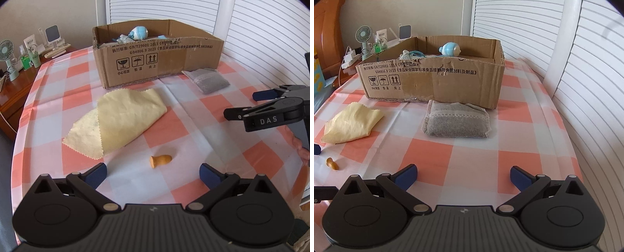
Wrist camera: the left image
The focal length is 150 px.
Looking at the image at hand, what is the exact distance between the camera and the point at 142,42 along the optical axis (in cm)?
18.3

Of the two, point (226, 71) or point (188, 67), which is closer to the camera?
point (188, 67)

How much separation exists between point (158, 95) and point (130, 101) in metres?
0.046

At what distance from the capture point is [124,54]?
189 mm

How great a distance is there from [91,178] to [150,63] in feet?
0.628

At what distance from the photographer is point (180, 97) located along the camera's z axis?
222mm

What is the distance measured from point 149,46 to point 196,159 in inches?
6.82

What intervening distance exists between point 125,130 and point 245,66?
45.9cm

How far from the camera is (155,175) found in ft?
0.478

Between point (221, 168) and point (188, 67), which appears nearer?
point (221, 168)

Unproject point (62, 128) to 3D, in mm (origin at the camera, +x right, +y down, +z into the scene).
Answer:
(-130, -2, 177)

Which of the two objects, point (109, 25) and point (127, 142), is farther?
point (109, 25)

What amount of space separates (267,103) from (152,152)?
15.6cm

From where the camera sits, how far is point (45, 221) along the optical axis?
3.8cm

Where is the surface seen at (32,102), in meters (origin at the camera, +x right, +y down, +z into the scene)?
(-0.233, -0.053, 0.204)

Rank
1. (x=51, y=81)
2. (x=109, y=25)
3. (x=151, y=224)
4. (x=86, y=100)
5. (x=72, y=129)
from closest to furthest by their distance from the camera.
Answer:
(x=151, y=224) < (x=72, y=129) < (x=86, y=100) < (x=51, y=81) < (x=109, y=25)

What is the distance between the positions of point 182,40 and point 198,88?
0.089 metres

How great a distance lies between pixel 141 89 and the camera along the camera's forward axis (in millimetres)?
229

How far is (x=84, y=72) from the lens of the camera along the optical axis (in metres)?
0.268

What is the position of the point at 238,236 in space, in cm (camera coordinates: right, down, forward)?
(3.1, 3.9, 3.4)

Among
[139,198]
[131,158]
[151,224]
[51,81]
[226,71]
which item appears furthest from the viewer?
[226,71]

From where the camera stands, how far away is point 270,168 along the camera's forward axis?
145mm

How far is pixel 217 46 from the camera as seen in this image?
232mm
